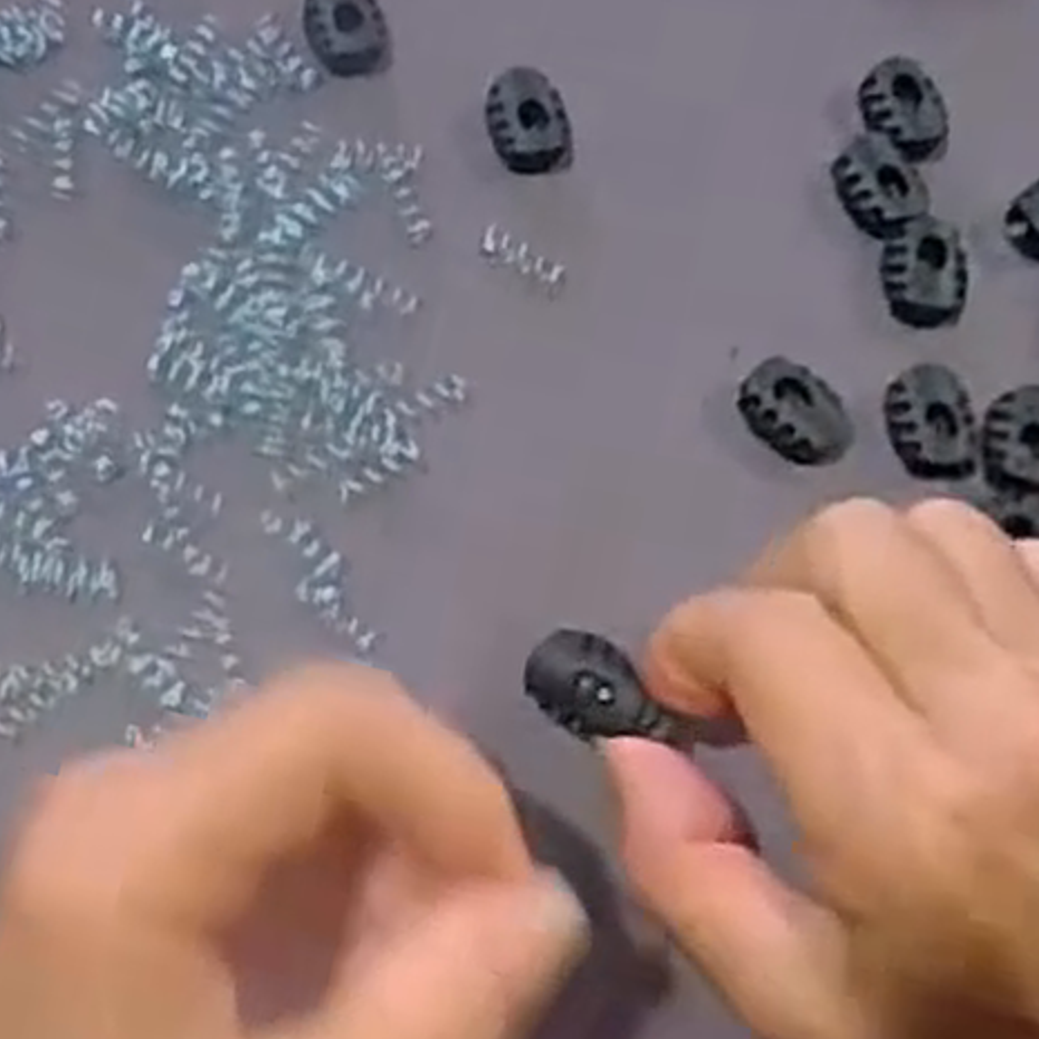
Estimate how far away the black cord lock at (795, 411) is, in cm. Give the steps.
Endpoints: (746, 375), (844, 452)
Actual size ≈ 2.5 cm
Size in the image = sqrt((844 - 746)^2 + (452 - 375)^2) = 125 px
Focal length ≈ 1630 px
Distance = focal length * actual size / size in the image = 1630 * 2.5 / 125 = 32.6 cm
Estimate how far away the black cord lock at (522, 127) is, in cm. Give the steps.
Endpoints: (527, 66), (527, 176)
Actual size ≈ 2.4 cm
Size in the image = 176 - 66 = 110 px
Distance = focal length * actual size / size in the image = 1630 * 2.4 / 110 = 35.6 cm
